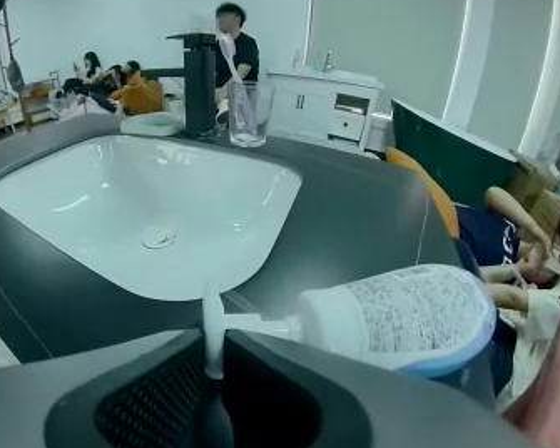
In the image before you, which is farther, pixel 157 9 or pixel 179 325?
pixel 157 9

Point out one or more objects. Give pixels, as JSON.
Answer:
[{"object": "bottle", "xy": [405, 313]}]

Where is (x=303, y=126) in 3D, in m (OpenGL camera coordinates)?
(0.235, 0.881, -2.236)

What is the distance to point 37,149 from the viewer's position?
31.5 cm

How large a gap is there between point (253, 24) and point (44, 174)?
2824mm

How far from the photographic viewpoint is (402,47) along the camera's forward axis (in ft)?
6.909

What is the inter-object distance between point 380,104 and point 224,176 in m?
2.660

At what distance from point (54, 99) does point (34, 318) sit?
7.599ft

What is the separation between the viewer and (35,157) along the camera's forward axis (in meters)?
0.292

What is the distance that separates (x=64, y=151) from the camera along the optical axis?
0.335 metres

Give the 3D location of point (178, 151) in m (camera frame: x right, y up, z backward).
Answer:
(-0.163, 0.119, -0.375)

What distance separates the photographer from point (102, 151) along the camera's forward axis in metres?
0.364

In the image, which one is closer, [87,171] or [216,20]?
[87,171]

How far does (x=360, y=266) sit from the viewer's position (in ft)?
0.708

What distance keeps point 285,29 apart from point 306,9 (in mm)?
299

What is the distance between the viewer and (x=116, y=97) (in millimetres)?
2335

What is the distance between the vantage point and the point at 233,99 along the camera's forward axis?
373 mm
